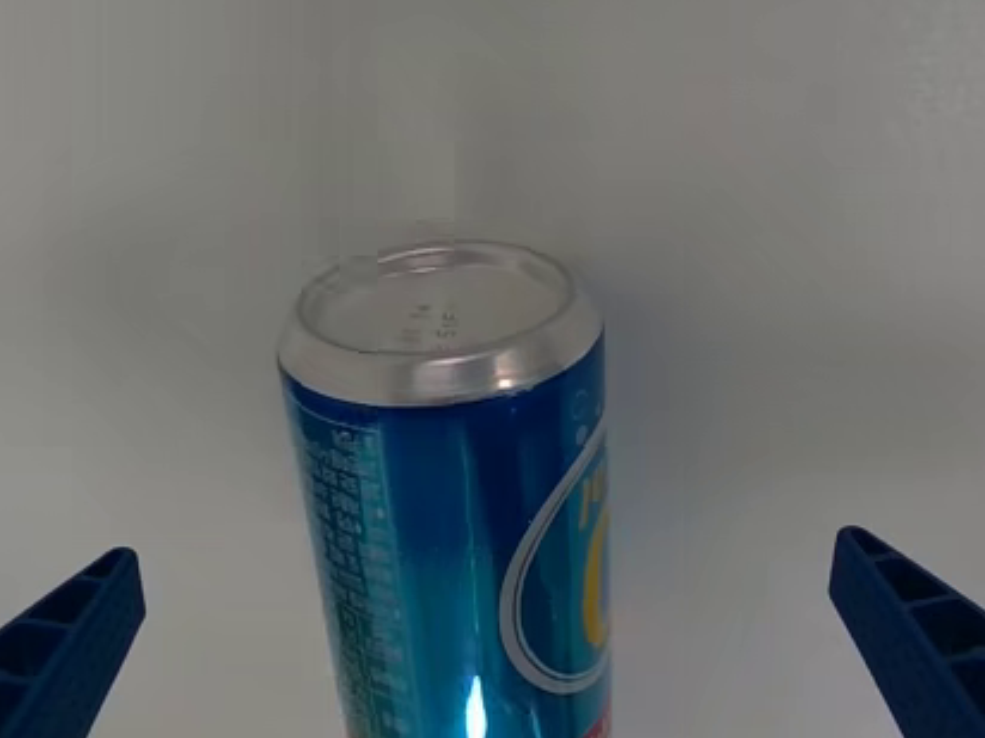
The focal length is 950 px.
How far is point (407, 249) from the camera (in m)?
0.173
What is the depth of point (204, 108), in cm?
17.6
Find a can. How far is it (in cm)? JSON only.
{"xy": [450, 450], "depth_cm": 13.3}
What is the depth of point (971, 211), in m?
0.146
